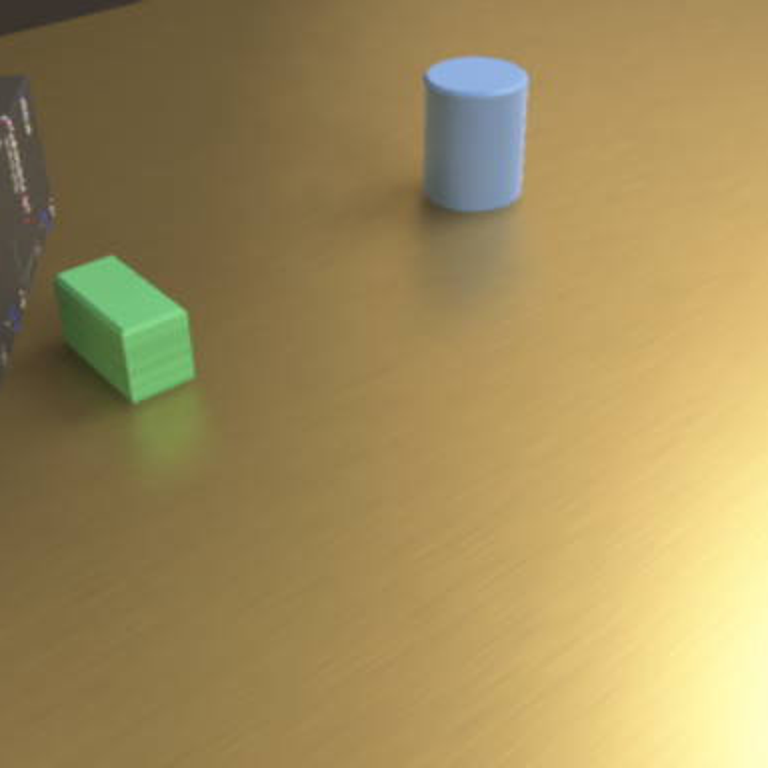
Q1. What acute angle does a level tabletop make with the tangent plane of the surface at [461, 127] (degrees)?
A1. 90°

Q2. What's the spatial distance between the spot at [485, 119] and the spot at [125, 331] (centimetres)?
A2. 17.2 centimeters

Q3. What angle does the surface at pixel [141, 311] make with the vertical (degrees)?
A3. 89°

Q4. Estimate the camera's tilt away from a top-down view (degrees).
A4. 55°

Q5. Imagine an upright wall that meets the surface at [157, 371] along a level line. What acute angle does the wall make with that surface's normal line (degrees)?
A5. 90°

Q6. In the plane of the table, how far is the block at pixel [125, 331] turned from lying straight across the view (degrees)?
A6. 51°

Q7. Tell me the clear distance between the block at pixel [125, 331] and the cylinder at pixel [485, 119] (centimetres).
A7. 13.9 centimeters

